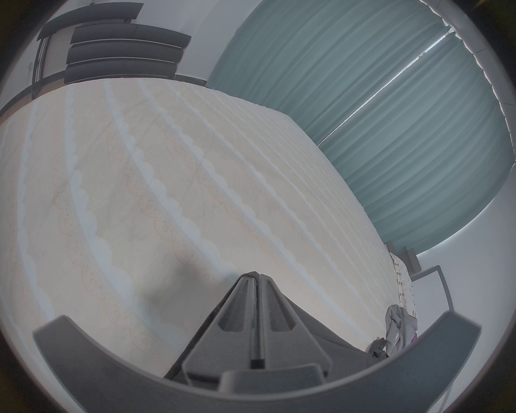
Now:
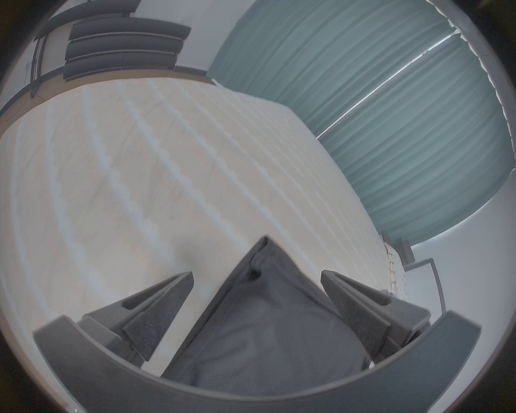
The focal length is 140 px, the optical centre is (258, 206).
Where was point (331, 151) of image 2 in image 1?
[332, 159]
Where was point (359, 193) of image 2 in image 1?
[363, 202]
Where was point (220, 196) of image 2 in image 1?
[202, 208]
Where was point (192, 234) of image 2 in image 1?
[159, 260]
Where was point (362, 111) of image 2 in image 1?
[363, 118]
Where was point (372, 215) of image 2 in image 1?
[376, 225]
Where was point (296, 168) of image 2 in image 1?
[299, 175]
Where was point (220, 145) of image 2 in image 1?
[209, 146]
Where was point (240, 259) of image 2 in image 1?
[227, 293]
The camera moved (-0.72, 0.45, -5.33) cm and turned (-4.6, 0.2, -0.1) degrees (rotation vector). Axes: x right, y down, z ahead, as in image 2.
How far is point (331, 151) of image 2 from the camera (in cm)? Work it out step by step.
In image 1: (332, 159)
Lens distortion: too large to triangulate
Estimated depth ≈ 119.6 cm
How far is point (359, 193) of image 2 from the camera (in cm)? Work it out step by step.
In image 1: (363, 202)
Lens distortion: too large to triangulate
Estimated depth ≈ 123.0 cm
